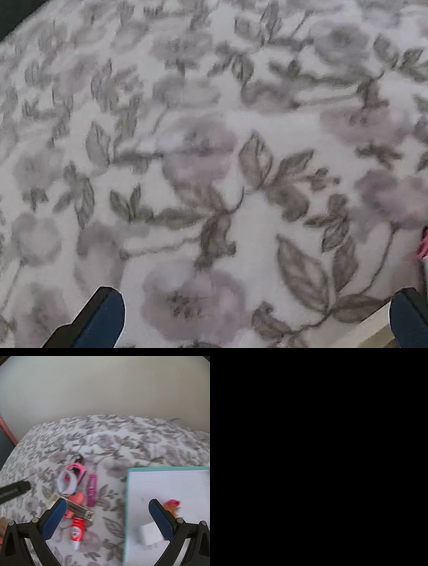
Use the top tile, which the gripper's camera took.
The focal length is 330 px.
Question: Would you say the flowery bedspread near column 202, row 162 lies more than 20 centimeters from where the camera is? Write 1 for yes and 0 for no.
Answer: 1

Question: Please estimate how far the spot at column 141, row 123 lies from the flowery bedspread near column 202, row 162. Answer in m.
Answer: 0.075 meters

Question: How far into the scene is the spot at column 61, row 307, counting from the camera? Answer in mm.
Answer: 228 millimeters

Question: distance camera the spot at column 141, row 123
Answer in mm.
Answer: 295 millimeters

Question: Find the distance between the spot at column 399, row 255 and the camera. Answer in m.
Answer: 0.196 meters

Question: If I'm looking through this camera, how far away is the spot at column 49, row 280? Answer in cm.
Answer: 24.0 centimeters

